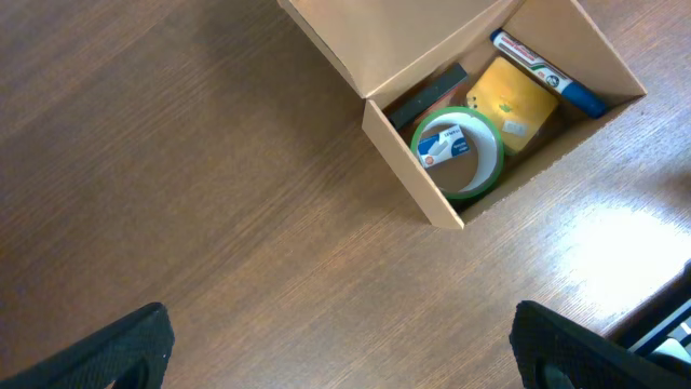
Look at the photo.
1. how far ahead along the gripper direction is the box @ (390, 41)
251 millimetres
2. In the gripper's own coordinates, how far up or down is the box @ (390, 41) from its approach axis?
up 59 millimetres
